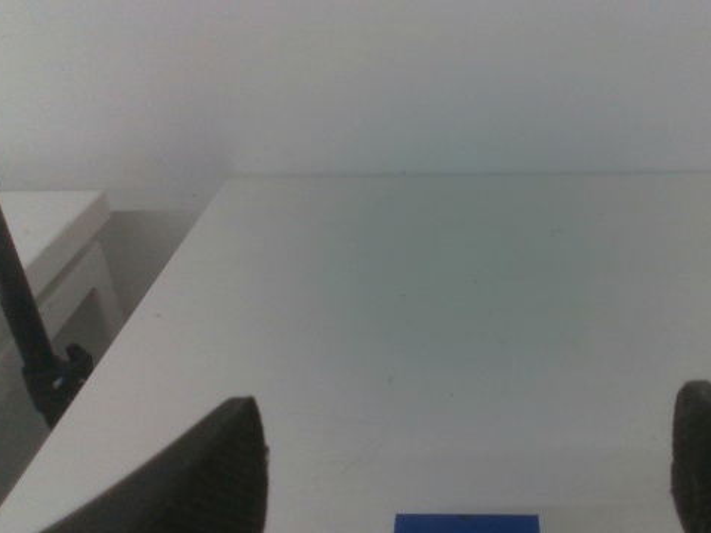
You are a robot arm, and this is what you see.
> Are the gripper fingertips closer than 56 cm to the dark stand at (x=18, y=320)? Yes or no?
yes
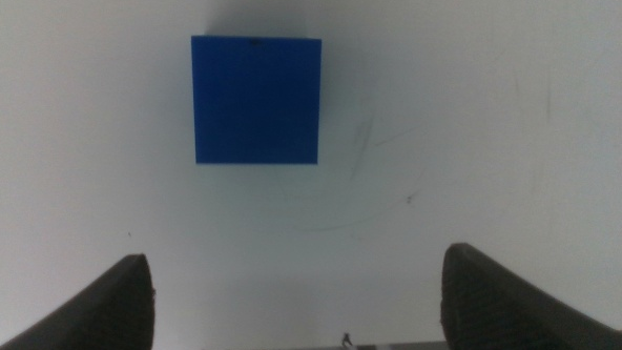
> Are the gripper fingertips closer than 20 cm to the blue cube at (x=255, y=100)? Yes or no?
yes
